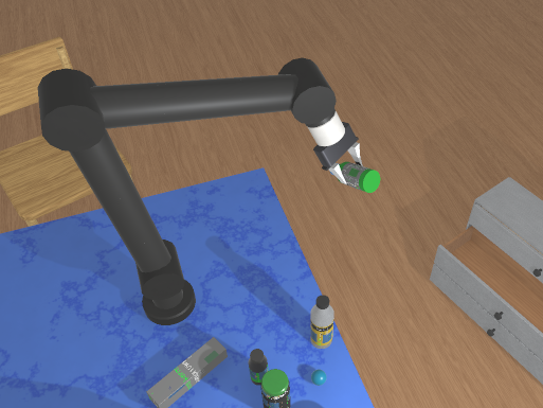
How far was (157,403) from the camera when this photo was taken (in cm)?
129.3

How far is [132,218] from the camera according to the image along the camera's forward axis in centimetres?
120.4

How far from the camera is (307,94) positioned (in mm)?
1168

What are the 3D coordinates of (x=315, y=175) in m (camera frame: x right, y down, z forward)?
(0.230, -0.147, 2.961)

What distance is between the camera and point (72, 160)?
7.971ft

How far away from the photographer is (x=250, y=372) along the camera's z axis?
131.9 centimetres

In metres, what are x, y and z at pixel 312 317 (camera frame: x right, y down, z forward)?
(0.095, 0.257, 1.317)

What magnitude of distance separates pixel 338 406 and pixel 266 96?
0.701 meters

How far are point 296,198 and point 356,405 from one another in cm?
163.5

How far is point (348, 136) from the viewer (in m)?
1.306

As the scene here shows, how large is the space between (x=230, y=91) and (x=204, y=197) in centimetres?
67.6

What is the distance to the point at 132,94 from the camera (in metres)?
1.039

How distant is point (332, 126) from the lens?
1248 mm

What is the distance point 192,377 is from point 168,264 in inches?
10.20

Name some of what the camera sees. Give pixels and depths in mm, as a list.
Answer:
- box (186,374): 1333 mm
- bottle (322,323): 1310 mm

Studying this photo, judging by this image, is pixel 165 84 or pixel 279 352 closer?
pixel 165 84
